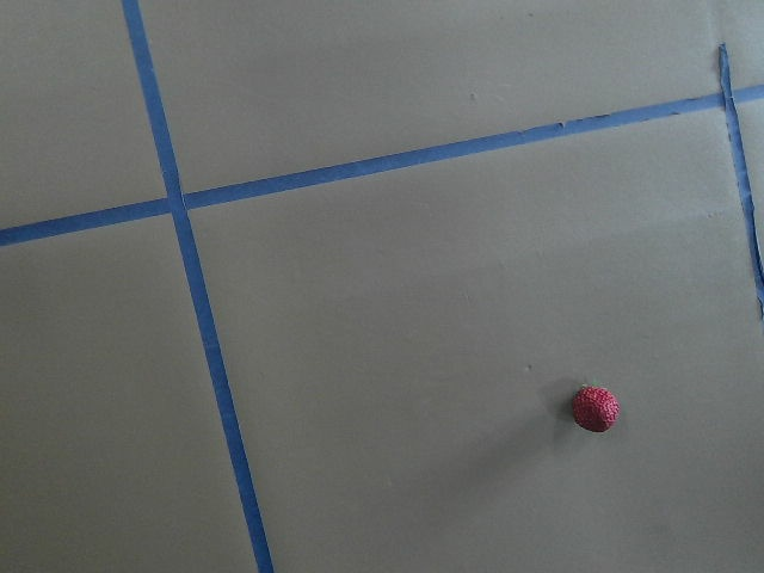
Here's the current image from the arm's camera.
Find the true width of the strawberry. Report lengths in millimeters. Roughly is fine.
approximately 29mm

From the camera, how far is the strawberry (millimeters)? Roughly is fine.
approximately 370mm

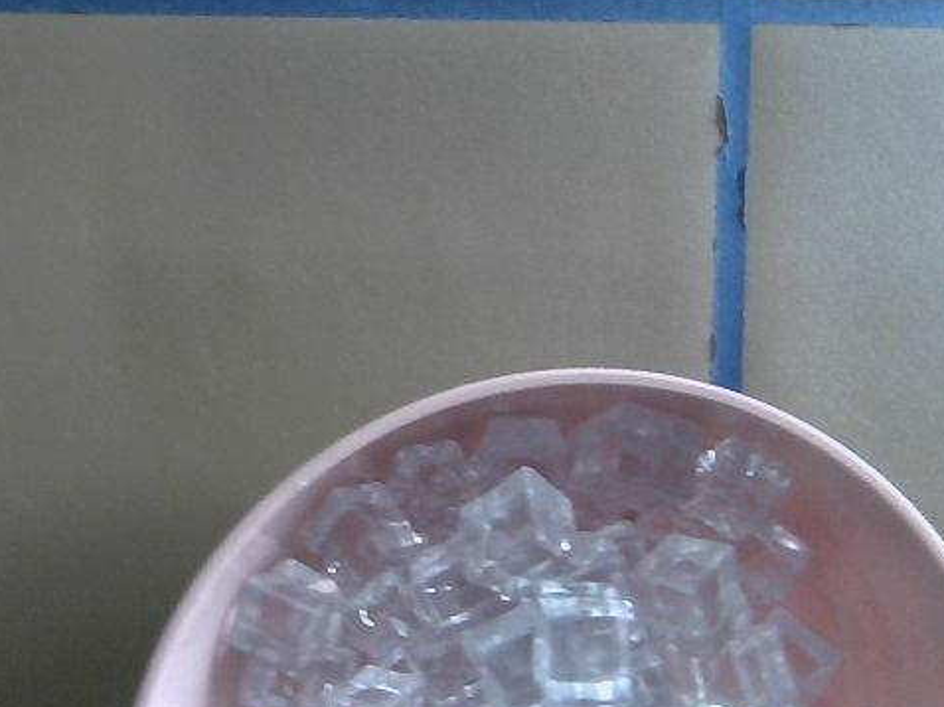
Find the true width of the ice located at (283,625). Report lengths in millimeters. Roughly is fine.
approximately 28mm

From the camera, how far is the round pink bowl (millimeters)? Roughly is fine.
approximately 226mm

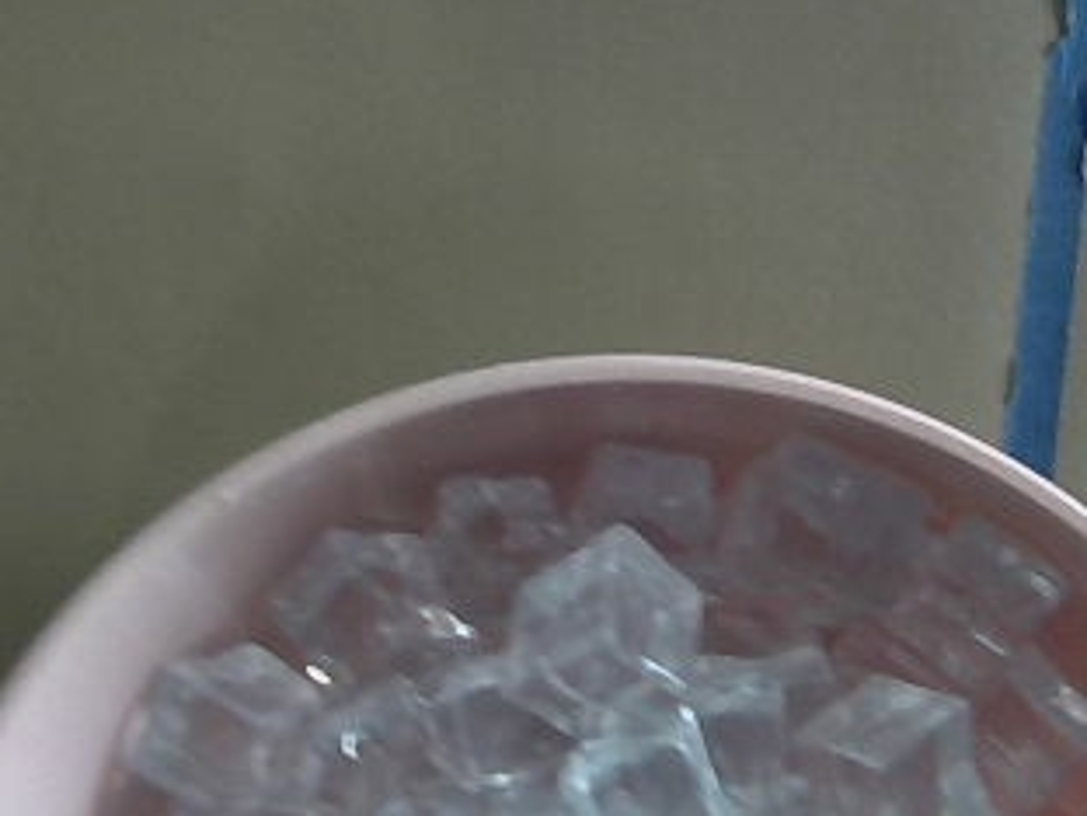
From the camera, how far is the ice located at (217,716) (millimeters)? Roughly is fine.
approximately 256mm

